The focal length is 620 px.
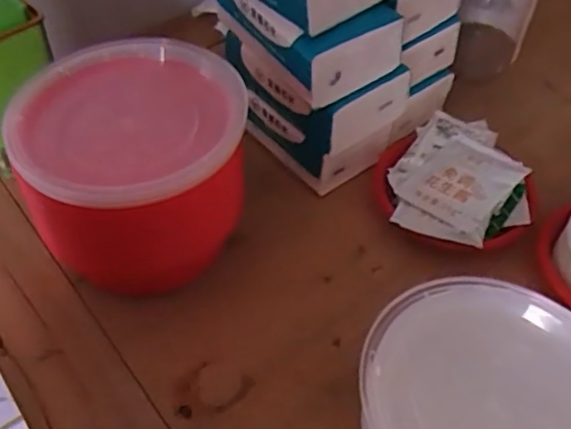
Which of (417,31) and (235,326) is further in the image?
(417,31)

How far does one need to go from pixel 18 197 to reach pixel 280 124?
0.26 m

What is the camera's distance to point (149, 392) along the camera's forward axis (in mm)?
458

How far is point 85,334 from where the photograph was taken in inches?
19.49

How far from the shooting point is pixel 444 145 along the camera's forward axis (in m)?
0.60

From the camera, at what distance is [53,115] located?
473 mm

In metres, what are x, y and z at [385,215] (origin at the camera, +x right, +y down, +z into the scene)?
(0.090, 0.001, 0.564)

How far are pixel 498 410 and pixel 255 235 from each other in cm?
26.3

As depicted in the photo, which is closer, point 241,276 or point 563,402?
point 563,402

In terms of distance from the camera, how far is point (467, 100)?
68.8 cm

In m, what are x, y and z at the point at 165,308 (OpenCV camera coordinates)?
(-0.100, 0.078, 0.516)

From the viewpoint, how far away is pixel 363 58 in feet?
1.65

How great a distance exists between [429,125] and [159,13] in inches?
16.07

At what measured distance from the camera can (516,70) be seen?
29.79 inches

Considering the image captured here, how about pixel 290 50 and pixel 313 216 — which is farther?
pixel 313 216

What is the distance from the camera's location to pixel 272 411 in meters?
0.45

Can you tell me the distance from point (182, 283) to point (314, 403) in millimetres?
159

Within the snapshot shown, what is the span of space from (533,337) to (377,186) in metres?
0.21

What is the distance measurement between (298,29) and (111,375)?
301mm

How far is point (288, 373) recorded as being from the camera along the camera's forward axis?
0.47 meters

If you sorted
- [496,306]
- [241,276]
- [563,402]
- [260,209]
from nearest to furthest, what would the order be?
[563,402]
[496,306]
[241,276]
[260,209]

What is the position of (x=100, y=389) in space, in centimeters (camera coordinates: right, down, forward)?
(-13.8, 13.0, 45.8)

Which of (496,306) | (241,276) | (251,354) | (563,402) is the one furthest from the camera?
(241,276)
